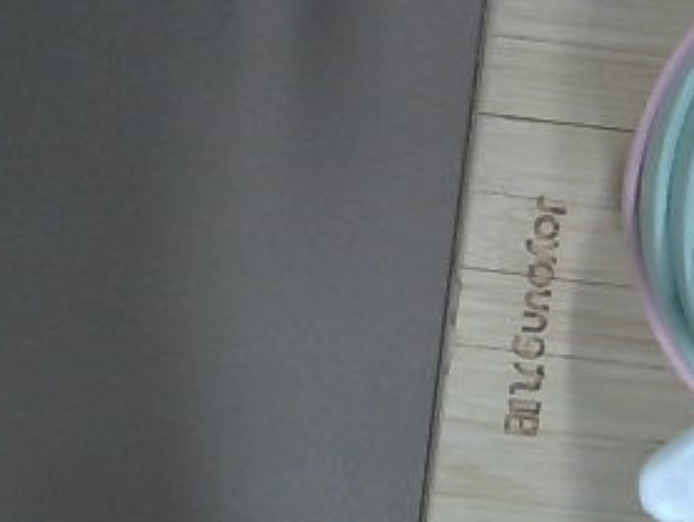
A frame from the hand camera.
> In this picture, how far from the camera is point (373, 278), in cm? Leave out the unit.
35.2
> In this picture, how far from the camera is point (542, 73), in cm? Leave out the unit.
33.1
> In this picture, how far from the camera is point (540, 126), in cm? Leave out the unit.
33.3
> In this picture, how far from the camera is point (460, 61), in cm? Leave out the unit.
34.7
